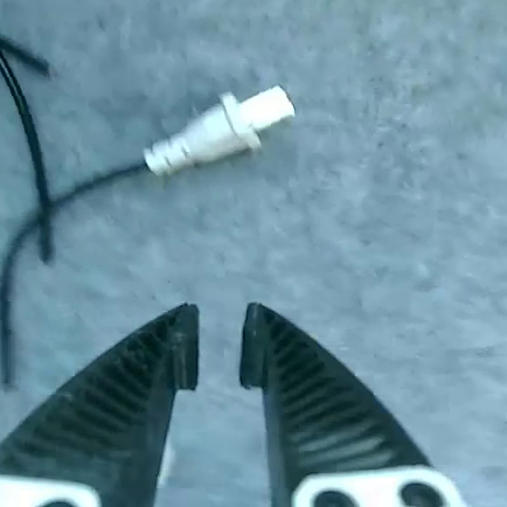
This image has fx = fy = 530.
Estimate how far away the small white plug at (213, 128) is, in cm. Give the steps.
Actual size ~ 5.5 cm
Edges: (151, 146), (293, 106)
Apparent size = sqrt((293 - 151)**2 + (146 - 106)**2) = 148 px
Depth = focal length * actual size / apparent size = 530 * 5.5 / 148 = 19.7 cm
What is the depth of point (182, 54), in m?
0.19
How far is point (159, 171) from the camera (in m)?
0.20
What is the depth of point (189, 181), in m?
0.20
